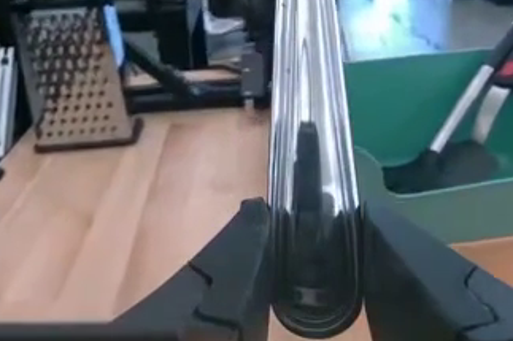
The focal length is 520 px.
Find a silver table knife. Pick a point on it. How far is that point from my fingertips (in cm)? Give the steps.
Where the fingertips would meet: at (324, 222), depth ≈ 10.9 cm
Silver table knife: at (307, 37), depth ≈ 11.3 cm
Ahead = object depth − fingertip depth = 11.3 − 10.9 = 0.4 cm
Right of the fingertips ≈ -0.3 cm
Down from the fingertips ≈ -4.0 cm
Total distance = √(ahead² + right² + down²) = √(0.4² + (-0.3)² + (-4.0)²) = 4.0 cm
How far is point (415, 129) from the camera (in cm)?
53.4
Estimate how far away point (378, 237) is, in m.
0.088
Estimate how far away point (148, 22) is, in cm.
118.7
